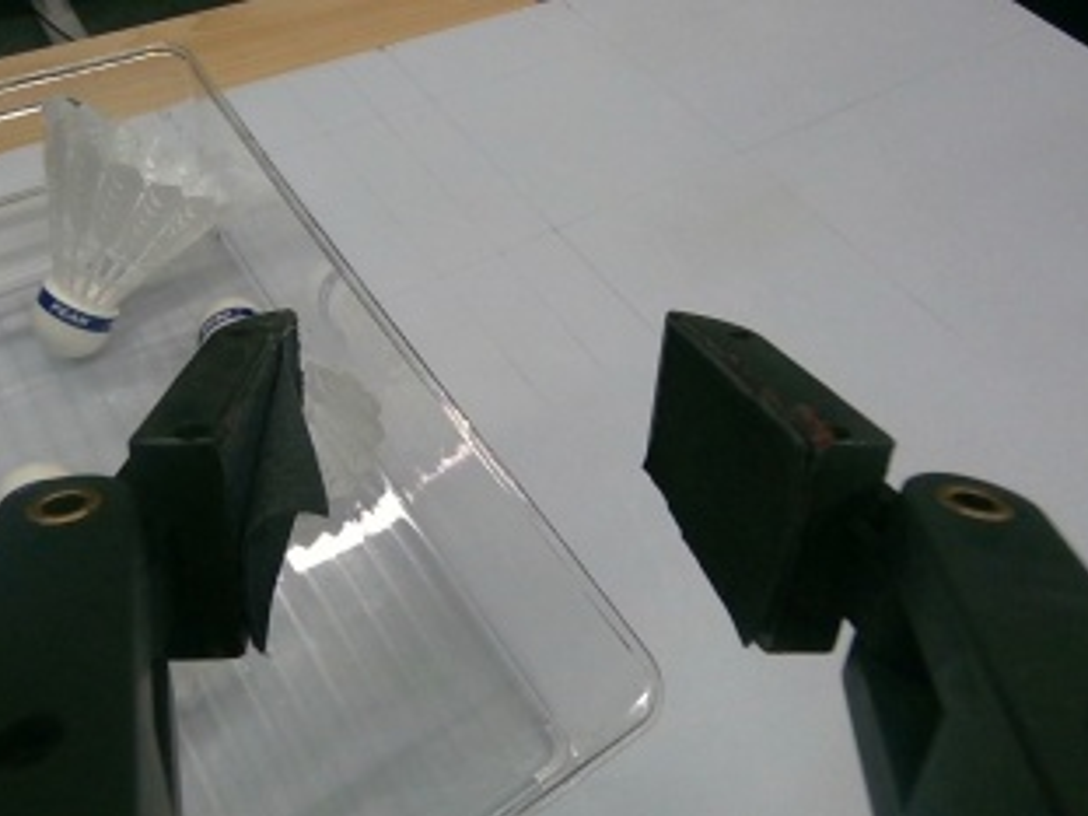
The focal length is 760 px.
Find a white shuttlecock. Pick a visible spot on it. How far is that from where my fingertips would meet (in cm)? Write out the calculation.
Where the fingertips would meet: pixel (475, 388), depth ≈ 10.8 cm
White shuttlecock: pixel (134, 204), depth ≈ 22.5 cm
Ahead = object depth - fingertip depth = 22.5 - 10.8 = 11.7 cm
Right of the fingertips ≈ -9.6 cm
Down from the fingertips ≈ -6.0 cm
Distance = sqrt(ahead^2 + right^2 + down^2) = sqrt(11.7^2 + (-9.6)^2 + (-6.0)^2) = 16.3 cm
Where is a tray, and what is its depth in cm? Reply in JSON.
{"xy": [453, 681], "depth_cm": 22.5}
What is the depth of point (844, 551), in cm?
8.2
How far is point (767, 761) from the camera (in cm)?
22.2
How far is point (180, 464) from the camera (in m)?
0.077
